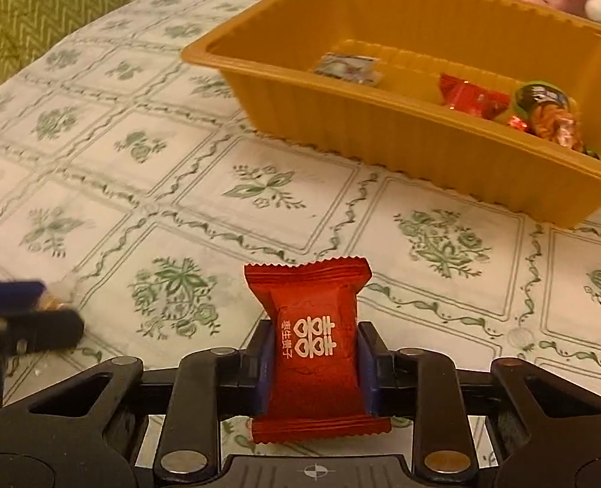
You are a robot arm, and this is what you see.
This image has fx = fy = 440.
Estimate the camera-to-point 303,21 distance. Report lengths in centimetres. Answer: 32.7
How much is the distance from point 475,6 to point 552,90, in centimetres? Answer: 9.6
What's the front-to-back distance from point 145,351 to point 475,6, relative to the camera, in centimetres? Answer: 12.7
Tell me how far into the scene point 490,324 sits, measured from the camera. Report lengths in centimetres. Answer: 18.7
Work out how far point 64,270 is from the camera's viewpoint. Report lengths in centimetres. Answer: 21.6
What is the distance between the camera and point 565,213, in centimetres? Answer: 21.2
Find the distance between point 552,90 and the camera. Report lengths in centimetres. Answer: 28.5
